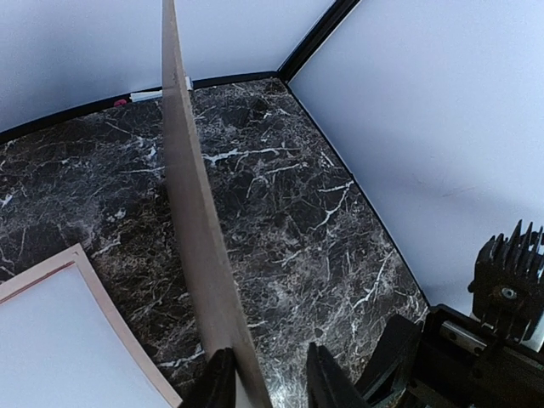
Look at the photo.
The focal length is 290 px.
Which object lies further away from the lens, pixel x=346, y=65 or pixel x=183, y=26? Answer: pixel x=346, y=65
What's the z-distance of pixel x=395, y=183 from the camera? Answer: 24.0 inches
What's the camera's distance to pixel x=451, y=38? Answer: 16.1 inches
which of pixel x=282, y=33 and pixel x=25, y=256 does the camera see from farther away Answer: pixel x=282, y=33
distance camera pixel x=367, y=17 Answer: 20.0 inches
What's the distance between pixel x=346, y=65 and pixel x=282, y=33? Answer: 6.4 inches
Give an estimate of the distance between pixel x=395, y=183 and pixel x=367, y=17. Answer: 14.7 inches
